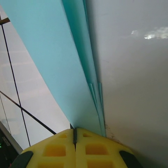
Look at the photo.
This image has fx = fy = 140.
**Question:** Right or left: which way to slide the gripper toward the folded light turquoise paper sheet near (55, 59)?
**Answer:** left

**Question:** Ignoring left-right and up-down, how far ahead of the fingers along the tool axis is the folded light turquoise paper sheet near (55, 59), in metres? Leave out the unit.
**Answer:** 0.009

